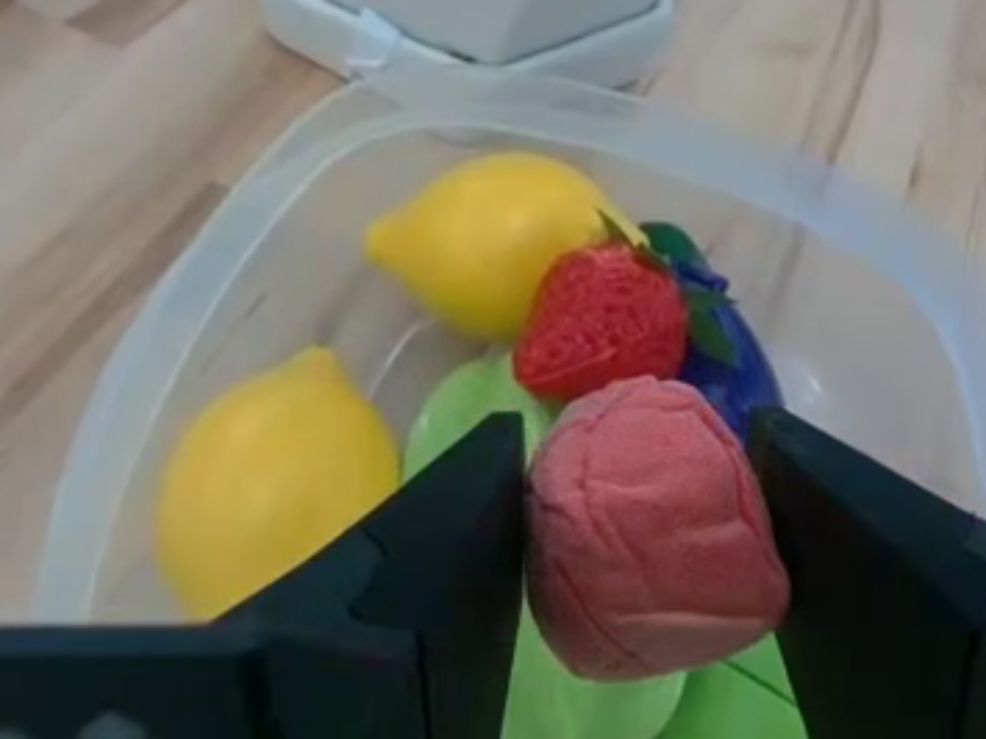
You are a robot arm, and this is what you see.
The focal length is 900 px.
Pushing the red strawberry @ (604, 337) to the bumpy pink-red fruit @ (659, 590) moves it, in depth from the camera, closer
For the red strawberry @ (604, 337) versus the bumpy pink-red fruit @ (659, 590) in the camera frame, the vertical direction is up.
